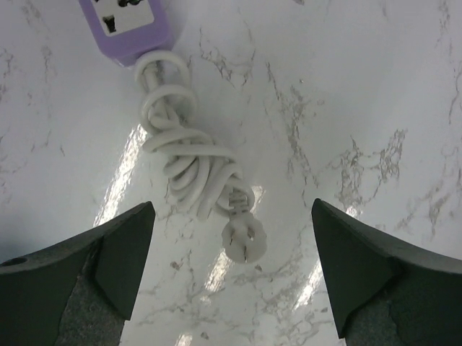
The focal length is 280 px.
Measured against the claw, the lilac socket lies left.
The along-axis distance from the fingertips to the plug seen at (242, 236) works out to 14 millimeters.
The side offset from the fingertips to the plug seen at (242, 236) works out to 7 millimeters right.
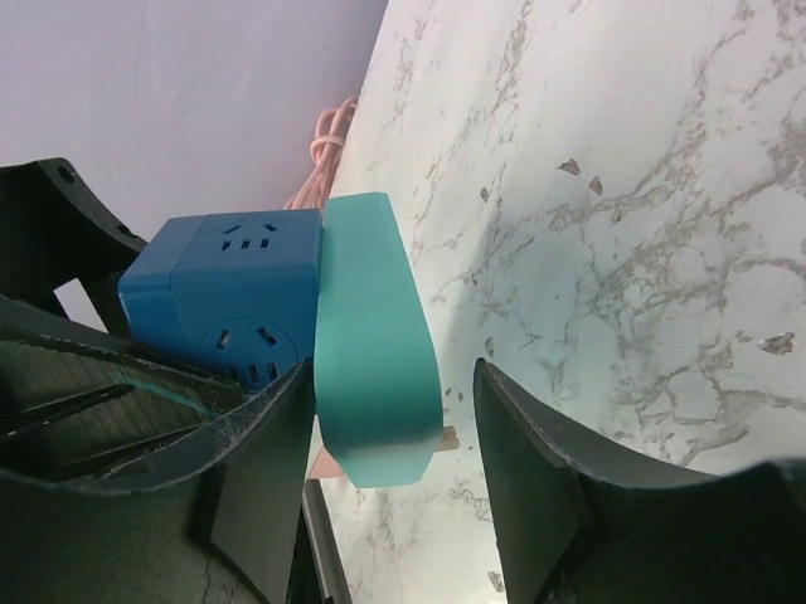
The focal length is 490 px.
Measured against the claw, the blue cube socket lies left.
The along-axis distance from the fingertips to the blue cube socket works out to 16 millimeters.
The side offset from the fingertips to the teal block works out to 5 millimeters left.
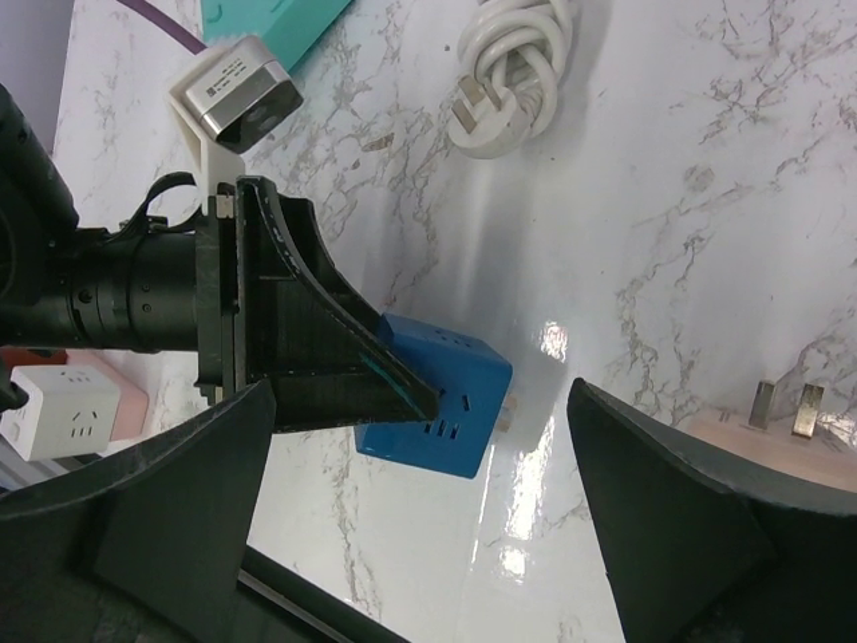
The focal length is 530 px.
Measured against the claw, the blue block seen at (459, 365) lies right.
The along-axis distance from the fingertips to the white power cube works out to 128 millimeters.
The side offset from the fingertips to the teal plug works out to 88 millimeters left.
